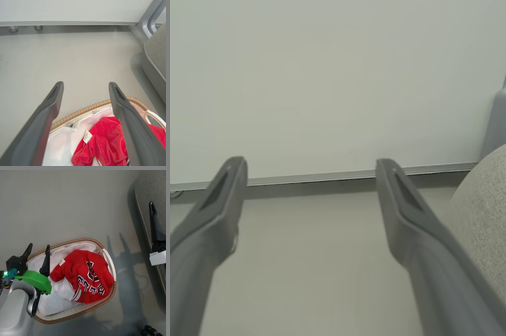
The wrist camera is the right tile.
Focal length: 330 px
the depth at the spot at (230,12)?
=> 424 millimeters
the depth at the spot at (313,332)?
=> 495 millimeters
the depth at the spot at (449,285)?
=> 71 millimeters
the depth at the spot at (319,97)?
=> 525 millimeters
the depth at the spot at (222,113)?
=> 533 millimeters
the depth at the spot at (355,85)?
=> 514 millimeters
